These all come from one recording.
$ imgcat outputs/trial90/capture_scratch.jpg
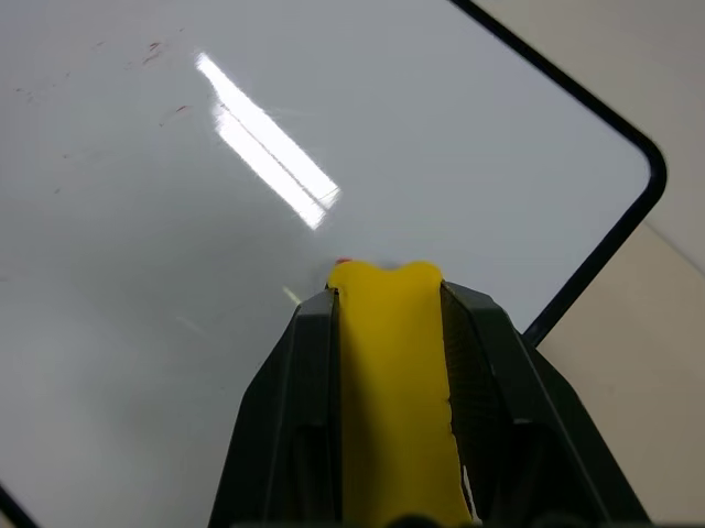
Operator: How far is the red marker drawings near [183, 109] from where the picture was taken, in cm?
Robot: Around 13.8 centimetres.
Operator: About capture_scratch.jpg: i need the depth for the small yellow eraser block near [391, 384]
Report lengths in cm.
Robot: Around 9.2 centimetres.
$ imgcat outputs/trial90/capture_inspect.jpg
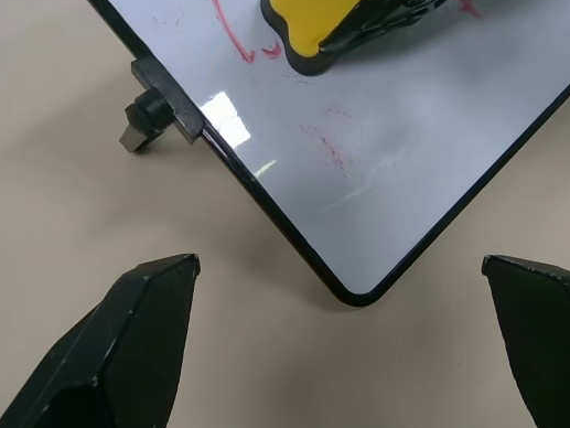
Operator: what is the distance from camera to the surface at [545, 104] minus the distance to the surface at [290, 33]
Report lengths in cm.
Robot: The surface at [545, 104] sits 4.9 centimetres further back.
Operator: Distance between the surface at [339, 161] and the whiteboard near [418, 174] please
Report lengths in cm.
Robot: Roughly 3.8 centimetres.
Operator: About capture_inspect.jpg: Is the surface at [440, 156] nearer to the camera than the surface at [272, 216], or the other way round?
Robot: That's the surface at [272, 216].
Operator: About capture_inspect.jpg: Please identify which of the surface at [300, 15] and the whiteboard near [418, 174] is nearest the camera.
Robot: Should be the surface at [300, 15].
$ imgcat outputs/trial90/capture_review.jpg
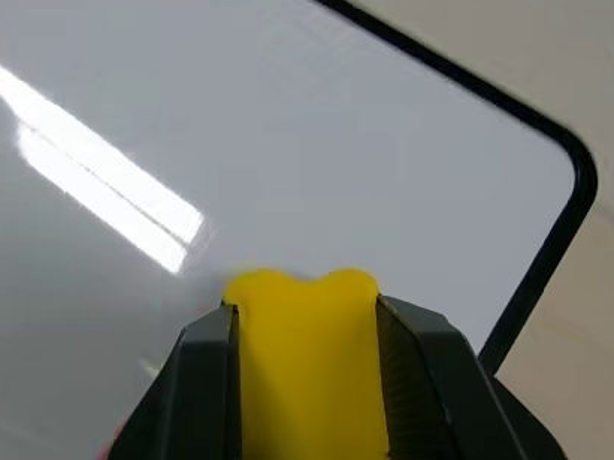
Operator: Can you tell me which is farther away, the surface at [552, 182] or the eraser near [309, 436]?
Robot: The surface at [552, 182].
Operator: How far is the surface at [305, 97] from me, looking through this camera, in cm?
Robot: It's about 14.8 centimetres away.
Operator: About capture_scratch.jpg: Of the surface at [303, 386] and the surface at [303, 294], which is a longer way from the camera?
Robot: Probably the surface at [303, 294].
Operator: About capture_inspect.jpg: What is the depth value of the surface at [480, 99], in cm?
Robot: Estimated at 20.1 centimetres.
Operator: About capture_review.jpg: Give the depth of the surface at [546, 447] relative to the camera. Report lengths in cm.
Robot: Close to 6.8 centimetres.
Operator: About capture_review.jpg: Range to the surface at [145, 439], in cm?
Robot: Close to 6.4 centimetres.
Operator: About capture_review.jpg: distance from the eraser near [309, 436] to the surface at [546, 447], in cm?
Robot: I get 3.6 centimetres.
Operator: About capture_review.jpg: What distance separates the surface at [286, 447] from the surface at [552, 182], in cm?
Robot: About 9.8 centimetres, straight-line.
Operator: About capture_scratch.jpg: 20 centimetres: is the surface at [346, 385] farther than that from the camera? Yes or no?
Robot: no
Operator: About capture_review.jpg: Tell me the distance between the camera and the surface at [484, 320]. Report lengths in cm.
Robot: Looks like 13.6 centimetres.
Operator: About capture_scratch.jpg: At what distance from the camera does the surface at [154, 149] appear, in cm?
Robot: It's roughly 13.6 centimetres from the lens.
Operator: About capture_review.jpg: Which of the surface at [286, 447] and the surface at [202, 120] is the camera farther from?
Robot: The surface at [202, 120] is more distant.
